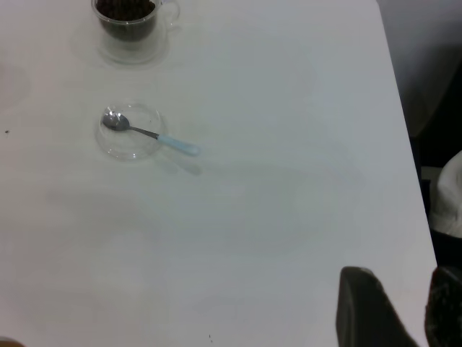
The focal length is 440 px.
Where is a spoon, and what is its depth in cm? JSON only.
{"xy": [114, 121], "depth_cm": 55.8}
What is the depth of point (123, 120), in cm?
56.3
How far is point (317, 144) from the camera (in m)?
0.571
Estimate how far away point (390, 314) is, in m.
0.099
